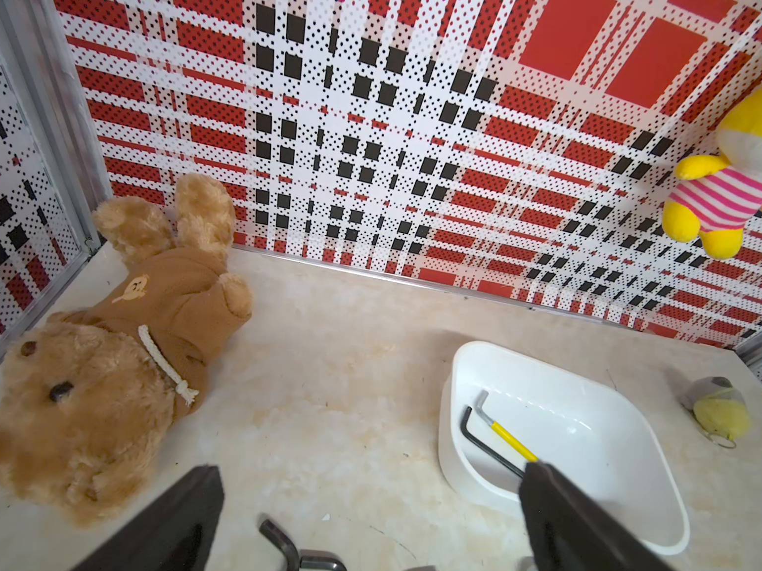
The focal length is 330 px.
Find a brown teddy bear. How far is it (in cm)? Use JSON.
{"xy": [103, 373], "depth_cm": 24.5}
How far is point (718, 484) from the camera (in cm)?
44.9
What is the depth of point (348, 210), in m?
0.515
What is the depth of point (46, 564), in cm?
24.1
